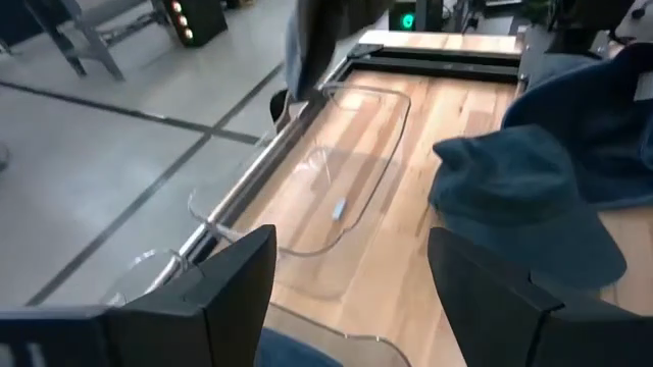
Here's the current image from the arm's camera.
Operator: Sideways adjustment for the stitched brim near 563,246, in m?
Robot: right by 0.214
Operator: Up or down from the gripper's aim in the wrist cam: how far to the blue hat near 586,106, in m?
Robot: up by 0.010
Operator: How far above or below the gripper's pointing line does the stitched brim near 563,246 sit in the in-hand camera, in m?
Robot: down by 0.106
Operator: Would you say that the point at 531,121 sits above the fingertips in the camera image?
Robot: yes
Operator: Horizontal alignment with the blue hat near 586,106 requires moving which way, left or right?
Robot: right
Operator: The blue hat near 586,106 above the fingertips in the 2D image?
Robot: yes
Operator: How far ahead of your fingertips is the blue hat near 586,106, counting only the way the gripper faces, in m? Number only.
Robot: 0.320
